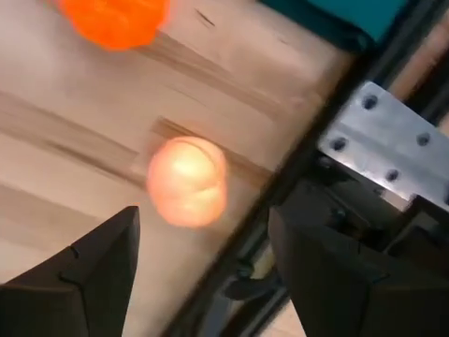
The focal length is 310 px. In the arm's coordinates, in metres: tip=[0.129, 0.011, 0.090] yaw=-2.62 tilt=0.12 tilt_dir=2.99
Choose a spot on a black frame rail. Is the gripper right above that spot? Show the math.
Black frame rail: pixel (392, 56)
Where the gripper would land: (189, 144)
Error right in the picture ≈ 0.123 m
Error up in the picture ≈ 0.047 m
Picture right, in the arm's axes = (cos(yaw), sin(yaw)) = (cos(-2.62), sin(-2.62)) = (-0.867, -0.498)
Picture up, in the arm's axes = (-sin(yaw), cos(yaw)) = (0.498, -0.867)
Move = error right * picture right + error up * picture up = 0.123 * (-0.867, -0.498) + 0.047 * (0.498, -0.867) = (-0.083, -0.102) m
Target = tip + move = (0.129, 0.011) + (-0.083, -0.102) = (0.046, -0.091) m
Length of the move = sqrt((-0.083)^2 + (-0.102)^2) = 0.132 m
Lined up (within 0.02 m)? 0.132 >= 0.02, so no
